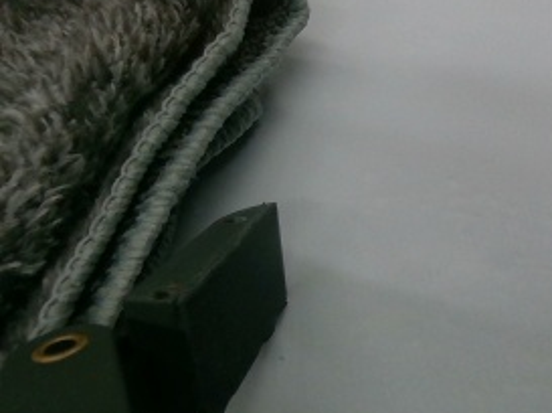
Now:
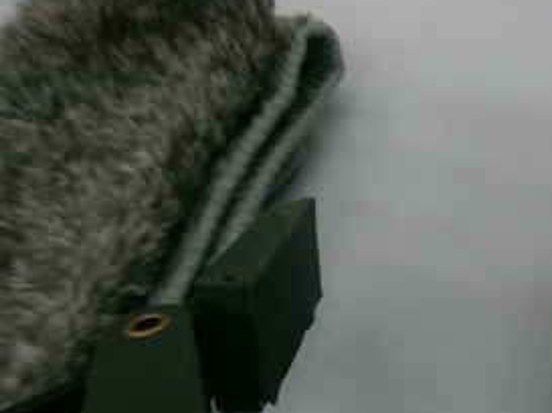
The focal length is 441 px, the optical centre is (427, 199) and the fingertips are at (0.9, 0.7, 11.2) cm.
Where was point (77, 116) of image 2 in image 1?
out of view
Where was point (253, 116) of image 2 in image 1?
[191, 60]
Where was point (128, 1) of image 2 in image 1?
out of view
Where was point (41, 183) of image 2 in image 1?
out of view
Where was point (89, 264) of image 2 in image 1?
out of view
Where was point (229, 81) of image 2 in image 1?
[157, 13]
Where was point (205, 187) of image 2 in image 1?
[125, 142]
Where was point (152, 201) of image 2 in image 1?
[46, 155]
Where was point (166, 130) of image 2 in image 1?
[70, 68]
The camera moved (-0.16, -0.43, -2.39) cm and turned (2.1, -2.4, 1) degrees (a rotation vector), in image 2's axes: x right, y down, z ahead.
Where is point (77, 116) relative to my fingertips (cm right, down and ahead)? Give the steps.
In image 1: out of view, so can't triangulate
Estimated depth ≈ 11.4 cm
Right of the camera ≈ -9.2 cm
Down from the camera ≈ -2.2 cm
Offset = (right, down, depth) − fingertips = (-9.2, -2.2, 11.4) − (0.9, 0.7, 11.2) = (-10.1, -2.9, 0.2) cm
Between the fingers? no
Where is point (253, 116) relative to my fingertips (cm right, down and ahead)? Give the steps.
In image 1: (191, 60)
Lens distortion: small
With the camera's turn undone = (191, 60) rotated by (-2.1, 2.4, -1) degrees = (214, 84)
Parallax in x = 214 − 253 = -39 px
Pixels from centre = 214 − 427 = -213 px
Depth = (focal length × move right − pixels from centre × move ahead) ÷ parallax = (441 × (-0.16) − (-213) × (-2.39)) ÷ (-39) = (-70.56 − 509.07) ÷ (-39) = -579.63 ÷ (-39) = 14.9 cm
Right of the camera = (x − centre x) × depth ÷ focal length = (253 − 427) × 14.9 ÷ 441 = -5.9 cm
Down from the camera = (y − centre y) × depth ÷ focal length = (116 − 199) × 14.9 ÷ 441 = -2.8 cm
Offset = (right, down, depth) − fingertips = (-5.9, -2.8, 14.9) − (0.9, 0.7, 11.2) = (-6.8, -3.5, 3.7) cm
Between the fingers? no
